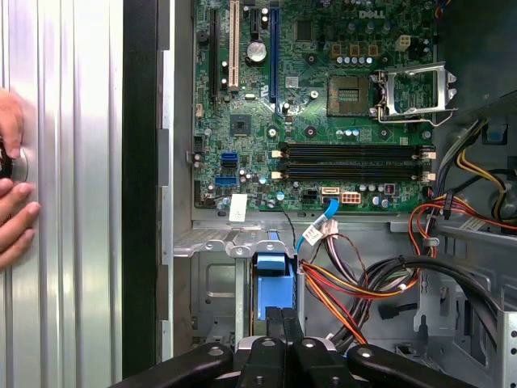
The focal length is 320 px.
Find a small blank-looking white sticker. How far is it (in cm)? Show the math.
Position in the image: (238, 208)
Edge pixels: (236, 221), (239, 194)
Apparent size = √((239 - 236)² + (221 - 194)²) = 27 px
Actual size ≈ 2.4 cm
Depth = focal length × actual size / apparent size = 320 × 2.4 / 27 = 28.4 cm
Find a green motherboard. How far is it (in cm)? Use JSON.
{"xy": [323, 106], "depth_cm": 32.8}
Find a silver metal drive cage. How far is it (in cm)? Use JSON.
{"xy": [242, 295], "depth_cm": 19.4}
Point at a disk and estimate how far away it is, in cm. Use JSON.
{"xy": [270, 278], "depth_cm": 19.0}
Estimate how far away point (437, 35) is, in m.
0.323
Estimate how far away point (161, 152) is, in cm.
17.8
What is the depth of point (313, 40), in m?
0.326
